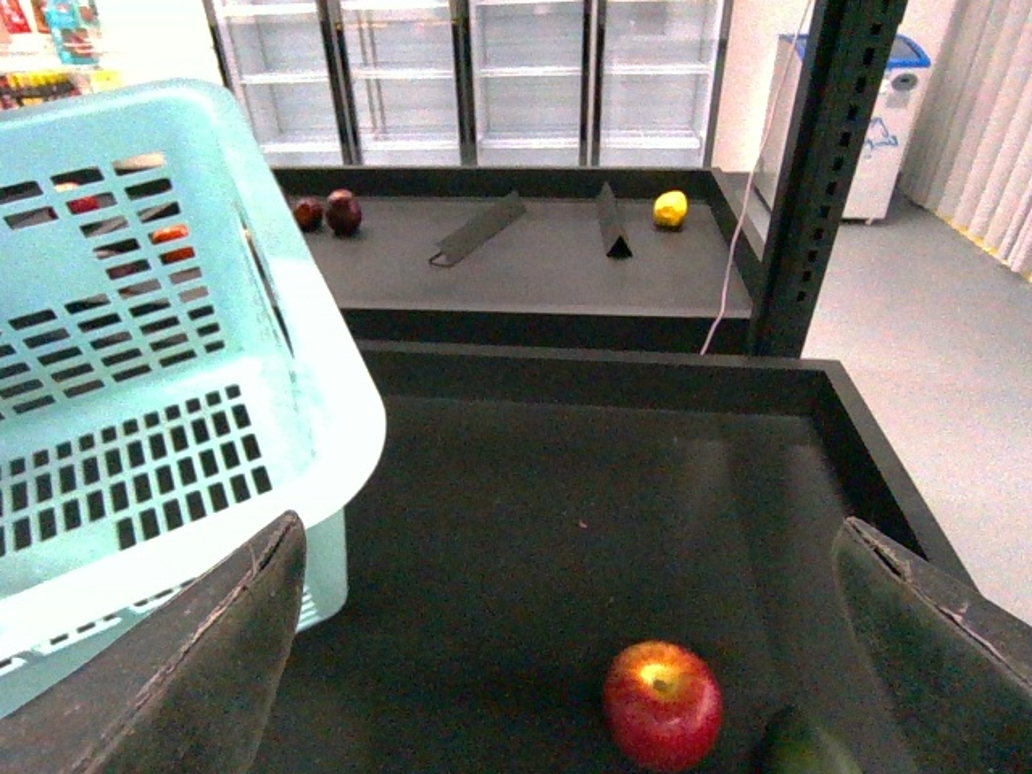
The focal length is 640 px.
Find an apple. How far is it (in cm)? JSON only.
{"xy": [661, 703], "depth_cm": 42.8}
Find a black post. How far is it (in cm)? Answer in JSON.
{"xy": [823, 162], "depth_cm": 64.9}
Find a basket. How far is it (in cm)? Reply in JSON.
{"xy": [163, 323], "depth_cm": 42.0}
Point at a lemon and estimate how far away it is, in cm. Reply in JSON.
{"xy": [669, 208], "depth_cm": 129.0}
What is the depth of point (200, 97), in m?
0.330
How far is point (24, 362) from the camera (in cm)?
38.5
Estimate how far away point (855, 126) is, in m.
0.628
